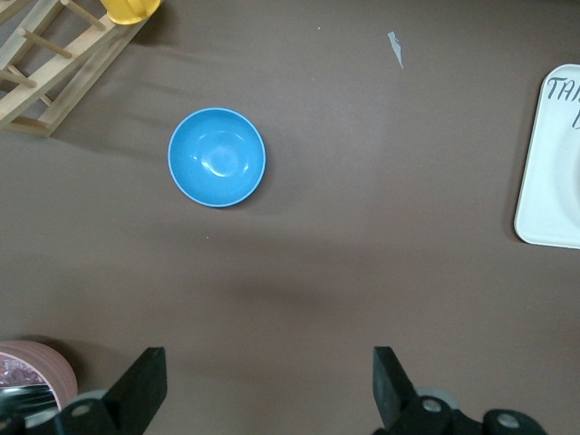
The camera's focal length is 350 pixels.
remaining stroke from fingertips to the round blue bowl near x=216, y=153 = 14.4 inches
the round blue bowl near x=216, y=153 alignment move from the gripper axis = left by 4.1 inches, then up by 5.2 inches
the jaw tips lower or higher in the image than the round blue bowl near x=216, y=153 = lower
